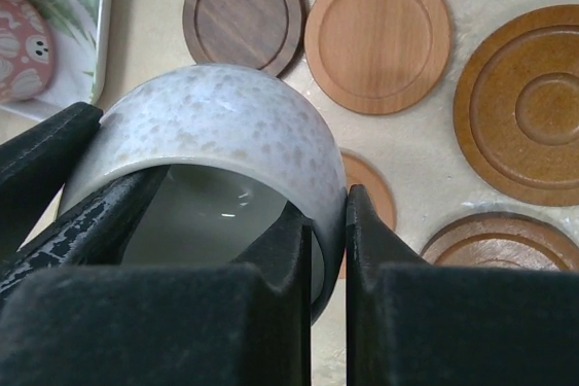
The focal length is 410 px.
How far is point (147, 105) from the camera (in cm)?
11.0
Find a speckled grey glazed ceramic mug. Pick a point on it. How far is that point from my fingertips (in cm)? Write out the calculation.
Where the fingertips would meet: pixel (329, 192), depth ≈ 15.0 cm
Speckled grey glazed ceramic mug: pixel (249, 148), depth ≈ 10.5 cm
Forward = object depth - fingertip depth = 10.5 - 15.0 = -4.5 cm
Right of the fingertips ≈ -2.1 cm
Down from the fingertips ≈ -1.6 cm
Distance = √(forward² + right² + down²) = √((-4.5)² + (-2.1)² + (-1.6)²) = 5.2 cm
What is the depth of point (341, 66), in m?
0.252
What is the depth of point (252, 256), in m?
0.083
